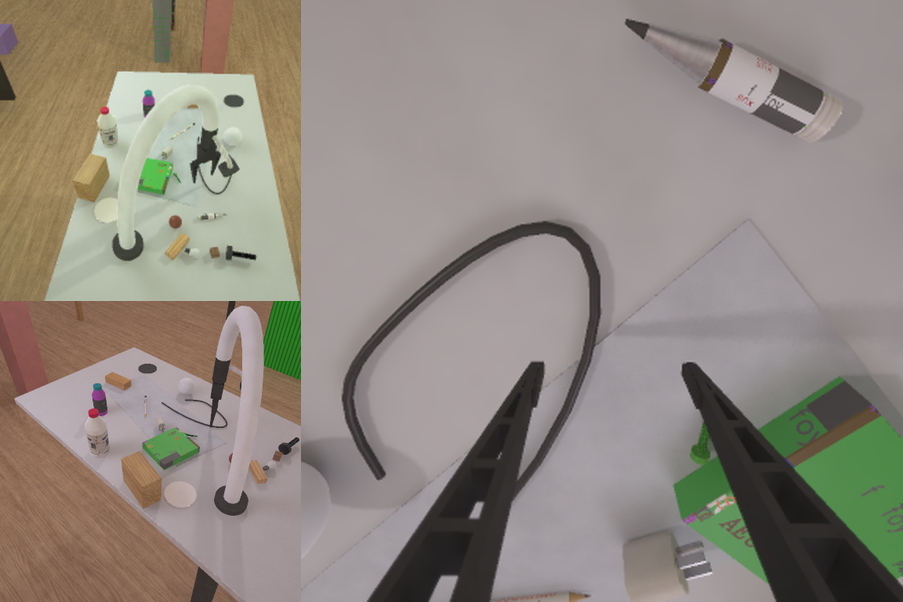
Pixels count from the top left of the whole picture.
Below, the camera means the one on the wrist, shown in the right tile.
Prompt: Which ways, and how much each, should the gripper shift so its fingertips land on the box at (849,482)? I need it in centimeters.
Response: right 13.4, then down 7.9, then forward 0.9

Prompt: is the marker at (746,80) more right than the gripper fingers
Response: Yes.

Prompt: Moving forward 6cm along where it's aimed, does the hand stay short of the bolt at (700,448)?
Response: No.

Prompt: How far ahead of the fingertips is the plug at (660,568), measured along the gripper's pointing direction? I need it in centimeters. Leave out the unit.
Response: 1.0

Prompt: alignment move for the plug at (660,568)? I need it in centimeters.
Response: right 3.6, then down 15.9

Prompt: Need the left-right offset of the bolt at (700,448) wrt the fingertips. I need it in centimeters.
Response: right 5.6

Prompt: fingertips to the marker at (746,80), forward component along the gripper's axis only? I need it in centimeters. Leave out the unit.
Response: 1.7

